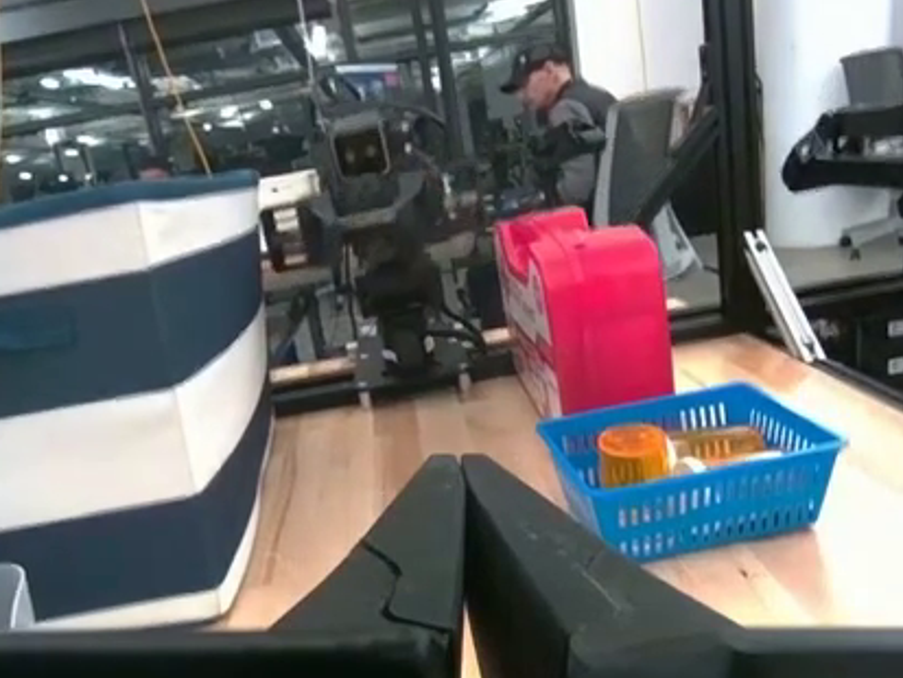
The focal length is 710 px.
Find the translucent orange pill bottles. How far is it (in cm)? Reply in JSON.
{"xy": [635, 456], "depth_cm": 40.7}
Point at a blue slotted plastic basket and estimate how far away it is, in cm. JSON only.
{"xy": [724, 495], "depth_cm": 39.6}
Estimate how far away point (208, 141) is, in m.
3.863
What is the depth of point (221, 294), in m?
0.470
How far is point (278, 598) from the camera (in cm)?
44.5
